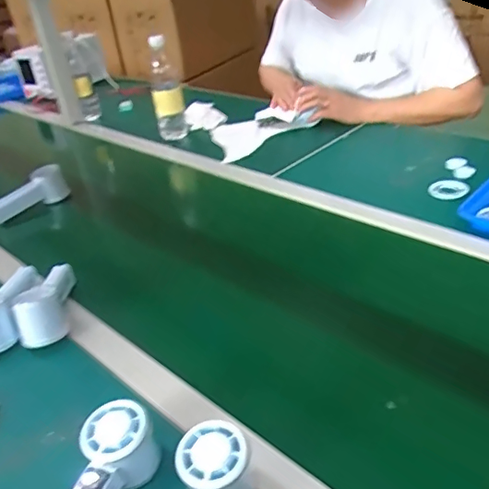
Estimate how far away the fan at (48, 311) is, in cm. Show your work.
Edge pixels: (52, 267), (52, 344)
Actual span ≈ 10.0 cm
Span in pixels = 344 - 267 = 77 px
Focal length ≈ 520 px
Distance from the camera = focal length × actual span / span in pixels = 520 × 10.0 / 77 = 67.5 cm
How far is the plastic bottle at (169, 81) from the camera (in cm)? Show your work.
Edge pixels: (155, 35), (176, 140)
Actual span ≈ 25.0 cm
Span in pixels = √((176 - 155)² + (140 - 35)²) = 107 px
Distance from the camera = focal length × actual span / span in pixels = 520 × 25.0 / 107 = 121.5 cm
